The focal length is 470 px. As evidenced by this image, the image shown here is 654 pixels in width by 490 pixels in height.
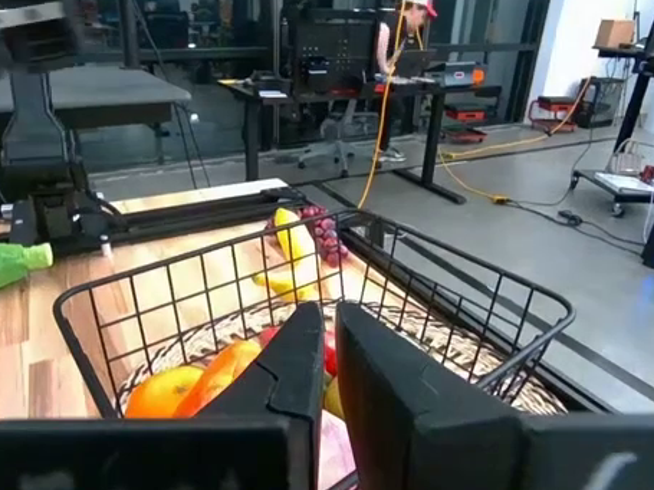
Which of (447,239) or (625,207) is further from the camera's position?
(625,207)

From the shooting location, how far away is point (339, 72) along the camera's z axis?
2.355 metres

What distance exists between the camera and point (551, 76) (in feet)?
15.180

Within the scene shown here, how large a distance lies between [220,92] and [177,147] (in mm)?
540

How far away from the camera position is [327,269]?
1.965 feet

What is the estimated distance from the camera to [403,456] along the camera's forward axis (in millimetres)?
63

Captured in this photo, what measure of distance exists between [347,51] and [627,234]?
6.501 feet

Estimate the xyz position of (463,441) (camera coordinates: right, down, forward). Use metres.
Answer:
(0.013, 0.019, 0.047)

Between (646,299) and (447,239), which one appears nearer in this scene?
(646,299)

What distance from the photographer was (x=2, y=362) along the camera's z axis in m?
0.413

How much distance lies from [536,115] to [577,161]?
889 mm

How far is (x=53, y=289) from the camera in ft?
1.728

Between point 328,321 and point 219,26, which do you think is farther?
point 219,26

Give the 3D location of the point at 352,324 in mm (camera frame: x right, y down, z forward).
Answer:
(5, 15, 92)

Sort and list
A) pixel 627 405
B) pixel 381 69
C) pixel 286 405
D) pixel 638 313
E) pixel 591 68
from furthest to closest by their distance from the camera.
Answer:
pixel 591 68, pixel 381 69, pixel 638 313, pixel 627 405, pixel 286 405

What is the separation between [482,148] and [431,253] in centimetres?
223.5

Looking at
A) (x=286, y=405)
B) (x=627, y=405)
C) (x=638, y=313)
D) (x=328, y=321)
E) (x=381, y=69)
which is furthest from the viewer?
(x=381, y=69)

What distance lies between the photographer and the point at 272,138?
360.3 centimetres

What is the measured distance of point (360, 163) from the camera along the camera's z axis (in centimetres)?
373.2

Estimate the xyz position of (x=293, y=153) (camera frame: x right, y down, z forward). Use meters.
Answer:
(-0.268, -0.724, 3.657)

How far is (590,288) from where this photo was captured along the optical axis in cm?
229.9

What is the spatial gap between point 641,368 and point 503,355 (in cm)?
169.8

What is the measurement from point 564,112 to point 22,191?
204.34 inches
